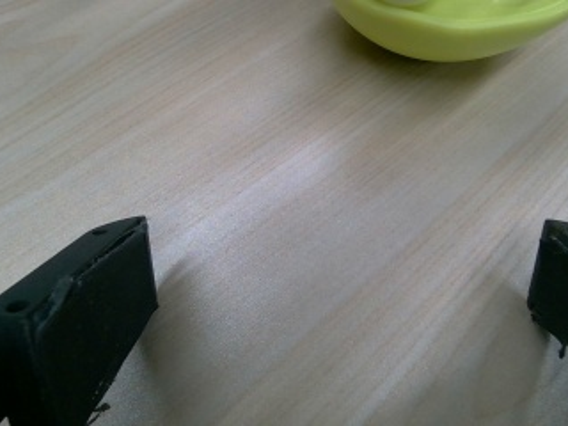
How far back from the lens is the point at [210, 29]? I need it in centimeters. 14.0 cm
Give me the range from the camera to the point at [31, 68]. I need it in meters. 0.135 m
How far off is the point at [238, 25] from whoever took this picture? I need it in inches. 5.5 in
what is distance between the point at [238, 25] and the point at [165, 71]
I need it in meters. 0.032 m
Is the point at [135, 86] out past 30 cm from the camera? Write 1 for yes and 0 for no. 0
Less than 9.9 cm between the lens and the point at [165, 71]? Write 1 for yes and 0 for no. 0
